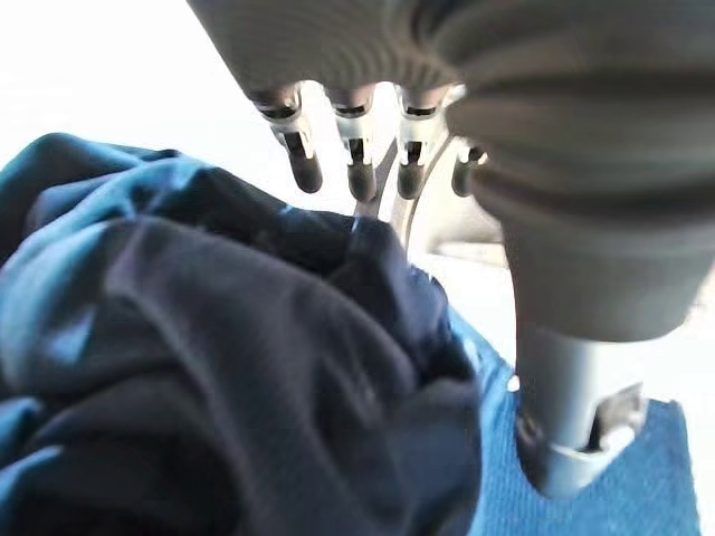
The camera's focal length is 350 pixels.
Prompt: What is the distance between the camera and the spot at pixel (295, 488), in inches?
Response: Depth: 3.1 inches.

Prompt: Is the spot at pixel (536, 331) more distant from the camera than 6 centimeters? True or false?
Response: True.

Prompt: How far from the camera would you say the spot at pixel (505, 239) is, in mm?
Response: Depth: 67 millimeters.

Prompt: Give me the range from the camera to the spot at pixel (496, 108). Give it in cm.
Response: 5.6 centimeters or so.

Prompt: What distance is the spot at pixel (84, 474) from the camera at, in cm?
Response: Roughly 8.0 centimeters from the viewpoint.

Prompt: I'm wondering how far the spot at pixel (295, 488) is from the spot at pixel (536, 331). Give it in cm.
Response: My estimate is 6.2 centimeters.

